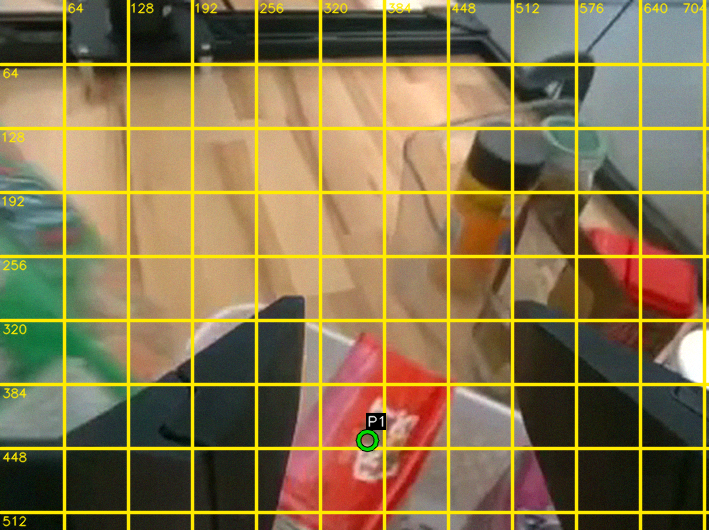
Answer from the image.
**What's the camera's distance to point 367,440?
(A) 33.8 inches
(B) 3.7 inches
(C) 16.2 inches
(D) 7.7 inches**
D

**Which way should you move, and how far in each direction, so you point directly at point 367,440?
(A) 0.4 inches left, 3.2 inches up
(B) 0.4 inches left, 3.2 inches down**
B

